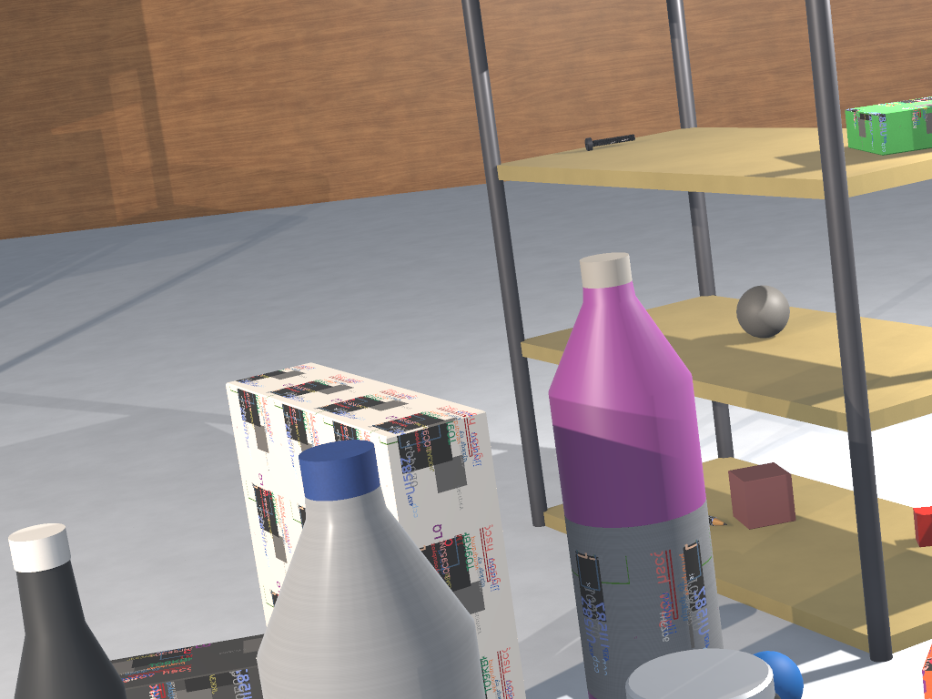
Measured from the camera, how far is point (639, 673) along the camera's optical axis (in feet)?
3.17

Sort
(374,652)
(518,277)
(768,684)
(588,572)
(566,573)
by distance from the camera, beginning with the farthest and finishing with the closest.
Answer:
1. (518,277)
2. (566,573)
3. (588,572)
4. (768,684)
5. (374,652)

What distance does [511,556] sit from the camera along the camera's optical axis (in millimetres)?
1531

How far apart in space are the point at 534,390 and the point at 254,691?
1024 mm

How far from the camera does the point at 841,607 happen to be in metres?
1.27

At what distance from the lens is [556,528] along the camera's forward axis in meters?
1.58

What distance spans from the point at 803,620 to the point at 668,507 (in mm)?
270

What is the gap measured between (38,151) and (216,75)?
0.53m

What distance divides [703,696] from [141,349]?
6.474ft

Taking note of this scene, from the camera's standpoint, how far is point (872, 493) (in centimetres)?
117.8

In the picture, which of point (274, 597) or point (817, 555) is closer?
point (274, 597)

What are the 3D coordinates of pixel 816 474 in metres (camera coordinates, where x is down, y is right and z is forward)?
(0.115, 0.323, 1.642)

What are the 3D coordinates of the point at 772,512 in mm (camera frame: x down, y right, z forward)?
(135, 253, 1473)

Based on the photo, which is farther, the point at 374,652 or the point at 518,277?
the point at 518,277

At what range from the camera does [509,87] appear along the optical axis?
437.4 cm

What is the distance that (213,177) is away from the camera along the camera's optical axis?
15.017 feet

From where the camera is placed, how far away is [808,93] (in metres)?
4.24
